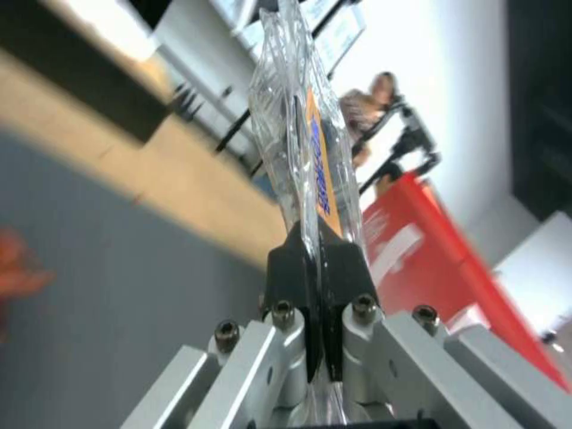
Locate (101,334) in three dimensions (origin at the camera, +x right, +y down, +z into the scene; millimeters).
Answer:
(-168, 81, 263)

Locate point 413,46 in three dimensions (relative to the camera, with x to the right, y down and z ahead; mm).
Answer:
(1308, -1307, 2940)

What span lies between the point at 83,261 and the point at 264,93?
0.248 metres

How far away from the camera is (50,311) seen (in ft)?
0.787

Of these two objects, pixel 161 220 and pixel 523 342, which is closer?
pixel 523 342

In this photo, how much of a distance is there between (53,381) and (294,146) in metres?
0.226

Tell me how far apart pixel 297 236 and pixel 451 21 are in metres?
3.593

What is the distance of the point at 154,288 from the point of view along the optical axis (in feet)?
1.124

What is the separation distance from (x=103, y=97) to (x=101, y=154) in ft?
0.192

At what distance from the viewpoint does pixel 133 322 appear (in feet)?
0.969

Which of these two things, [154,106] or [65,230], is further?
[154,106]

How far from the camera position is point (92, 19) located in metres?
0.379

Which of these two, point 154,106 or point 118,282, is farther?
point 154,106

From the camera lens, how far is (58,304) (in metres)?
0.247

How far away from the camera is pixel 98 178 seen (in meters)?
0.370

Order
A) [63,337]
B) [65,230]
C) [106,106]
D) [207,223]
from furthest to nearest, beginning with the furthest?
1. [207,223]
2. [106,106]
3. [65,230]
4. [63,337]

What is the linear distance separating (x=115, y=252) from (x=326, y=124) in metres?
0.281

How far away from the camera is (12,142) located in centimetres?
30.0

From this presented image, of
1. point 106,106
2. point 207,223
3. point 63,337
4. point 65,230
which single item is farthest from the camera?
point 207,223

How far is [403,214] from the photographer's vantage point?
40.6 cm

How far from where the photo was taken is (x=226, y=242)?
0.545 metres

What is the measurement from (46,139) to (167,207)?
16.3 centimetres

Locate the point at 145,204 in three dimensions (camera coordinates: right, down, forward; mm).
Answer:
(-202, -14, 418)
